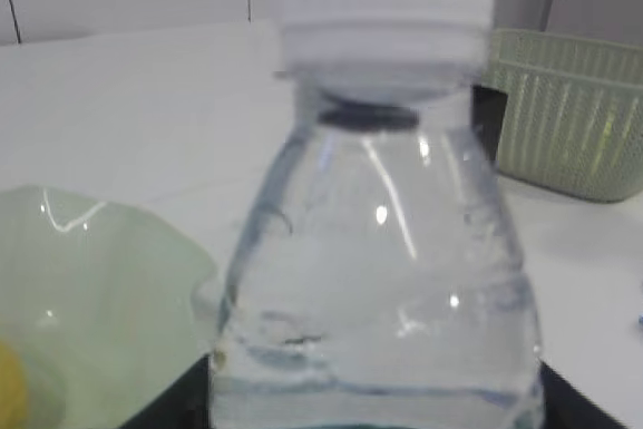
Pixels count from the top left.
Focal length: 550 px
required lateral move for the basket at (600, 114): right
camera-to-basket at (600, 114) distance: 410 mm
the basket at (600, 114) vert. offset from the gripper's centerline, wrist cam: up 19 mm
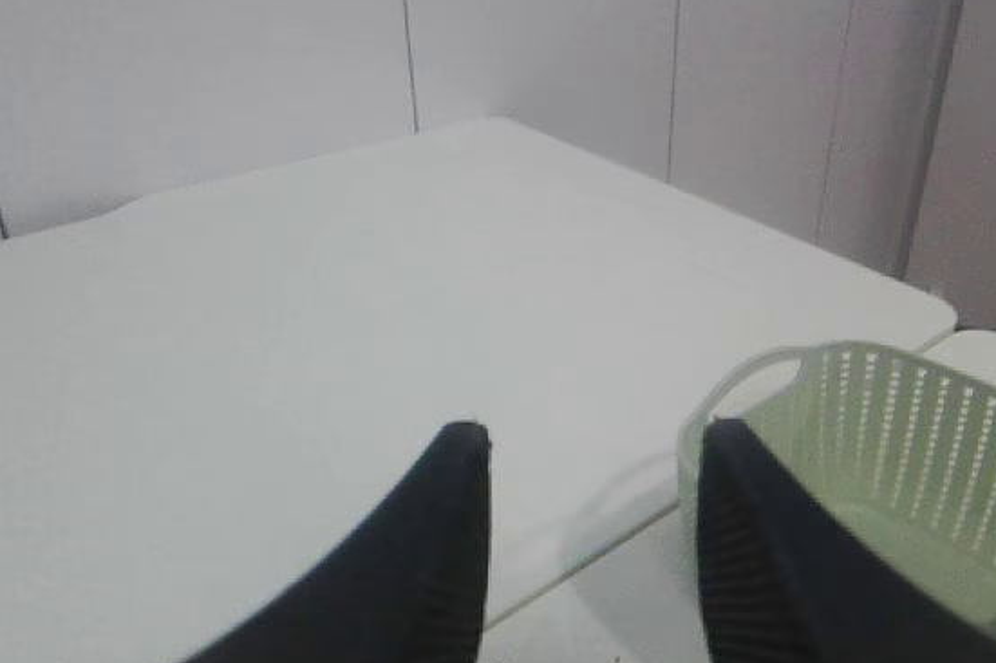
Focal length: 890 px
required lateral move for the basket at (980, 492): right
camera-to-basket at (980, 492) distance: 418 mm
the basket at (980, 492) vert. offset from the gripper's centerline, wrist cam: down 183 mm
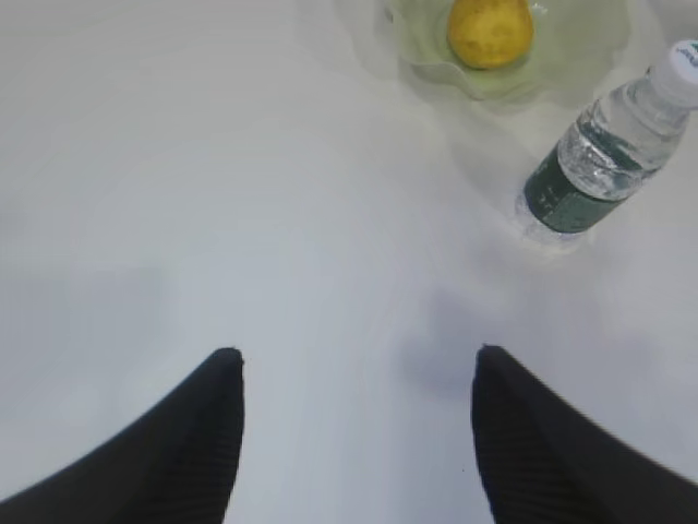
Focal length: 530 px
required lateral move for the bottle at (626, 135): right
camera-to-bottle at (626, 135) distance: 307 mm
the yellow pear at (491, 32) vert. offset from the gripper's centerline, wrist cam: up 76 mm
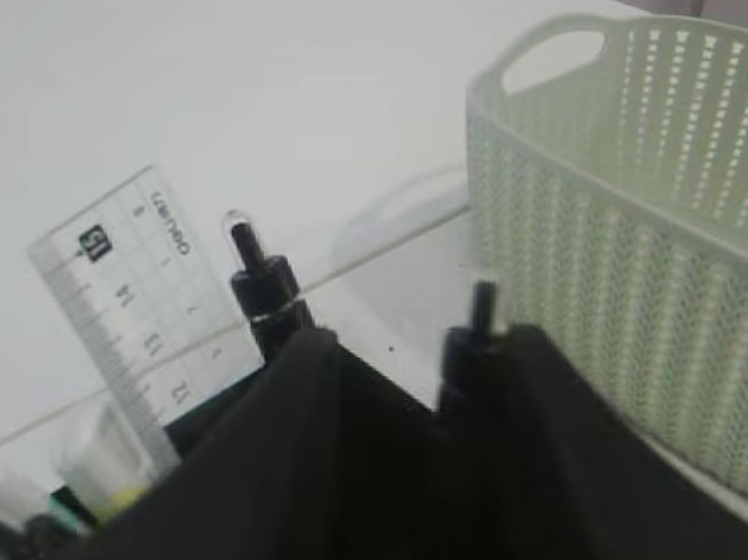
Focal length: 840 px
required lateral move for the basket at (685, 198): right
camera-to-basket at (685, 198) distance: 390 mm
